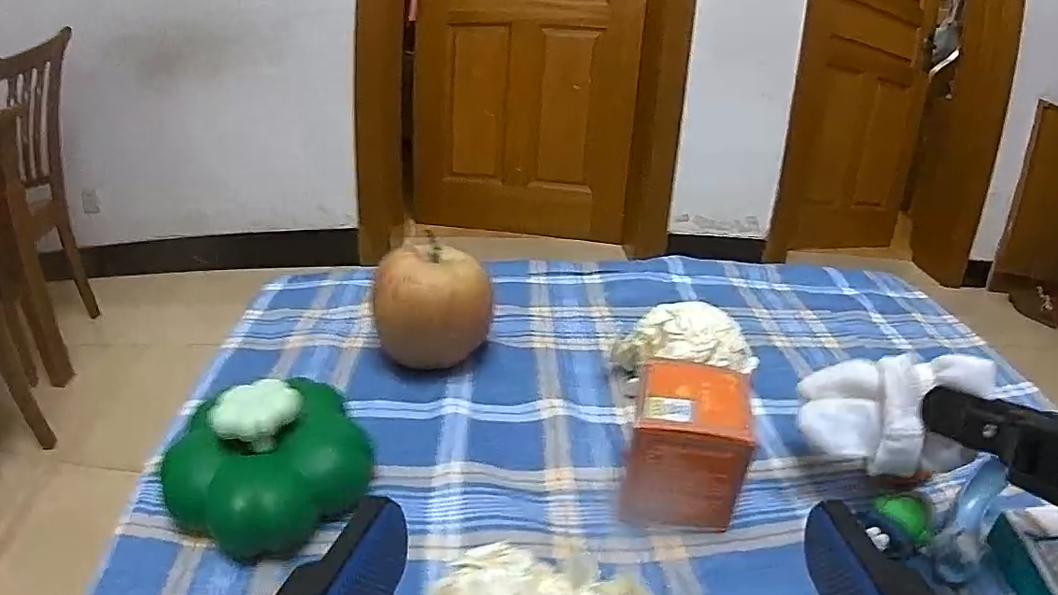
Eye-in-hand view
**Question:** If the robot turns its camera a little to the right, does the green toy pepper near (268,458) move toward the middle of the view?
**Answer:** no

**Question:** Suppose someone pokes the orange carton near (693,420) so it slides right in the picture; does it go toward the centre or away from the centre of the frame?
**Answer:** away from the centre

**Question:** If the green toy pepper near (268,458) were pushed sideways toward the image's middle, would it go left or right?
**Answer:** right

